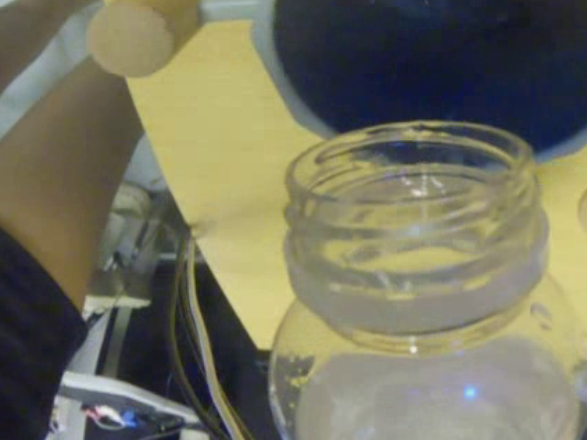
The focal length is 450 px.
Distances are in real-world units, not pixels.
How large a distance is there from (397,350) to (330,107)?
6.6 centimetres

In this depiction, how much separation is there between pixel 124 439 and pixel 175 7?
63.57 inches

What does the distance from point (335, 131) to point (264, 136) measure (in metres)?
0.167

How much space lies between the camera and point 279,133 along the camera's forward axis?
0.850ft

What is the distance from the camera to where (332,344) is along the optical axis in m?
0.080

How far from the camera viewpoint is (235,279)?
1.335 feet

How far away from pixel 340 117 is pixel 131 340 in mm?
1530

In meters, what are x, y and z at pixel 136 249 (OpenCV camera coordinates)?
(-0.590, 0.100, 1.618)

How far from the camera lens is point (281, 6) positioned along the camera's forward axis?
8.5 cm

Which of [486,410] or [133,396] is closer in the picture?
[486,410]

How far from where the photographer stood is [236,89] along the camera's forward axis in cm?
23.8

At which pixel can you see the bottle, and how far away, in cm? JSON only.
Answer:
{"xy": [429, 346], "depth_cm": 6.9}

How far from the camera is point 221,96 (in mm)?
244

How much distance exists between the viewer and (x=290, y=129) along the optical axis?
25.4 centimetres

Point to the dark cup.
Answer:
(462, 13)

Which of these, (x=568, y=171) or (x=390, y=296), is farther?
(x=568, y=171)

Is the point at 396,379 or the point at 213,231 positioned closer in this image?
the point at 396,379

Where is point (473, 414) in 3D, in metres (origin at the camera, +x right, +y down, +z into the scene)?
(0.030, 0.039, 0.068)

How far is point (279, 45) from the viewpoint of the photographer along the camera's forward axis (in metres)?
0.090
